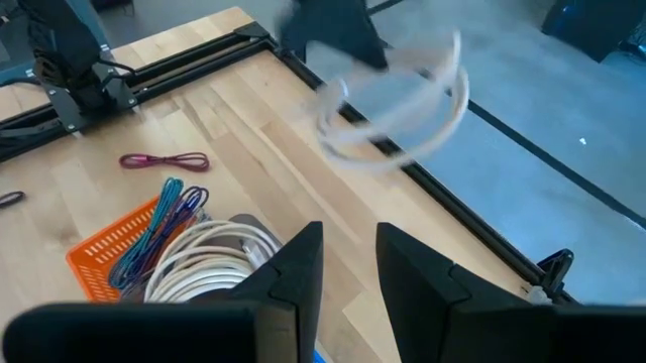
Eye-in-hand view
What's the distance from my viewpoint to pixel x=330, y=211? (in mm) Estimated at 531 mm.
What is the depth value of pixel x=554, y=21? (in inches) Somewhere near 89.0 in.
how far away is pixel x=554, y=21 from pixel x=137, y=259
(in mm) About 2875 mm apart.
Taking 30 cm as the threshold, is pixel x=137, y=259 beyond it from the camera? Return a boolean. True
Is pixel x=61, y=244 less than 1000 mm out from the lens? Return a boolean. True
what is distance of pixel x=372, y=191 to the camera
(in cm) About 55.5 cm.
